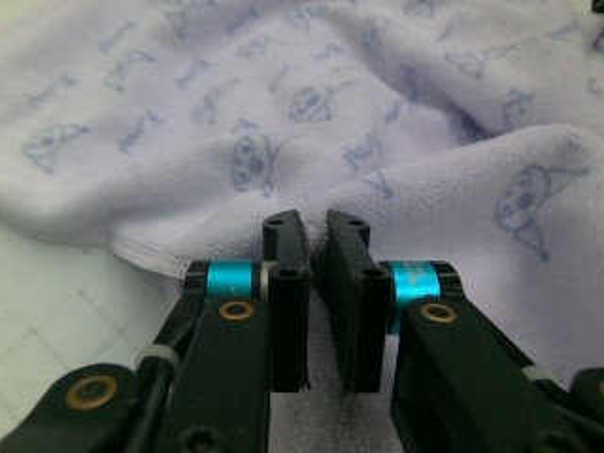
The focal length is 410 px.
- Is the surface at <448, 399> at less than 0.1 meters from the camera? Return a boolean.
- True
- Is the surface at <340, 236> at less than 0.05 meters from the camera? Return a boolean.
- False
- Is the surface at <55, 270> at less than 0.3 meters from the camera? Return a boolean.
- True
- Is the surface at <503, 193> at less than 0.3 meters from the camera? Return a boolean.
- True
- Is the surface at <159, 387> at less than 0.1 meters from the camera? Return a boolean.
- True
